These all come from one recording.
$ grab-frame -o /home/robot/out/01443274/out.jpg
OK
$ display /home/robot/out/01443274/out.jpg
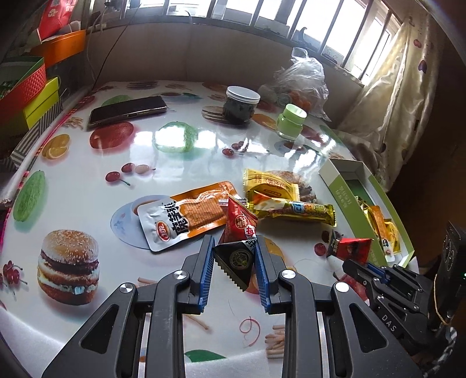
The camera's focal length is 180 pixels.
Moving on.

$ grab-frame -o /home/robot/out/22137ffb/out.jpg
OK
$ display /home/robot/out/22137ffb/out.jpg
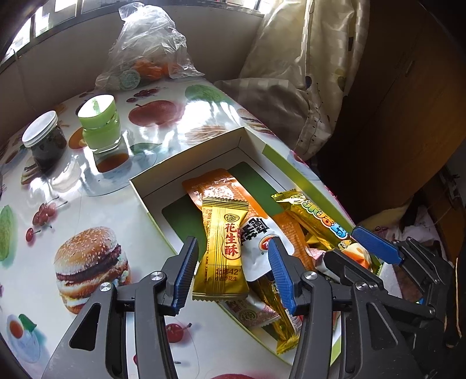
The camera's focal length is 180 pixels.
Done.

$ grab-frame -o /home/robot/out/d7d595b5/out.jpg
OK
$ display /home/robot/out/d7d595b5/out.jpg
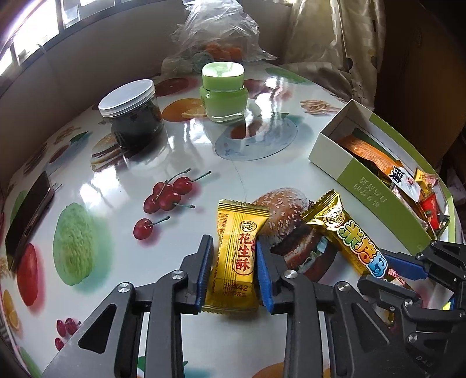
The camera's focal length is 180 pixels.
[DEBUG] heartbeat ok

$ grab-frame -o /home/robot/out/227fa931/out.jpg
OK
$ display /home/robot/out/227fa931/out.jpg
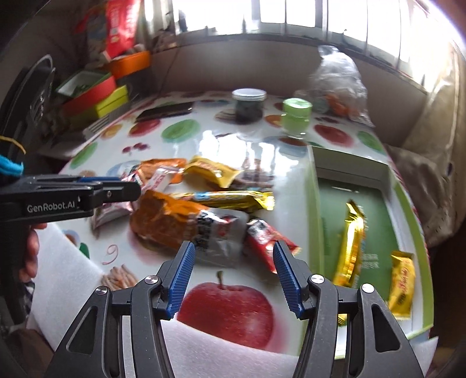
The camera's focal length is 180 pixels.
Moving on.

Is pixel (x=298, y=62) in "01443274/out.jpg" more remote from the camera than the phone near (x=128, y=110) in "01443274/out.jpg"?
Yes
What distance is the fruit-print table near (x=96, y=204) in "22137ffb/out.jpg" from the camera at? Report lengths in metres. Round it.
0.15
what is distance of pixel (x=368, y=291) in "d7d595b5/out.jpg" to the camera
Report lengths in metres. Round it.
0.09
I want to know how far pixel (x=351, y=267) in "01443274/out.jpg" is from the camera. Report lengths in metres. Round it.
0.16
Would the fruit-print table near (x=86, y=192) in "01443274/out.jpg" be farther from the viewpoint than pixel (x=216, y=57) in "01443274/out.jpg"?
No
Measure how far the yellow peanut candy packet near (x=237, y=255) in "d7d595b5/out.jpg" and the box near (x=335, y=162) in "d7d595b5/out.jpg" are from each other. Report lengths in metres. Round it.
0.12
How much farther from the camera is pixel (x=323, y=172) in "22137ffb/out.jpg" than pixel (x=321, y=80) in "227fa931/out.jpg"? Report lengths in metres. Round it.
0.48
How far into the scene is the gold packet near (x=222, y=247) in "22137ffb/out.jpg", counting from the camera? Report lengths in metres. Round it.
0.12
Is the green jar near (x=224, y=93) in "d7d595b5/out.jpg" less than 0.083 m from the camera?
No
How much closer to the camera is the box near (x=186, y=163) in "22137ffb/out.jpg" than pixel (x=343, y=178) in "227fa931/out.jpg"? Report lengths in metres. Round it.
0.05
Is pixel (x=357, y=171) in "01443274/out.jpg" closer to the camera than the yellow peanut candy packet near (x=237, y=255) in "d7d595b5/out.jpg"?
No
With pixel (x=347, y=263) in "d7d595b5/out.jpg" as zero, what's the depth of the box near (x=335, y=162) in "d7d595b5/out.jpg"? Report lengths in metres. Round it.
0.03
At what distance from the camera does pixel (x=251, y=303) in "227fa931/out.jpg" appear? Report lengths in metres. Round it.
0.13
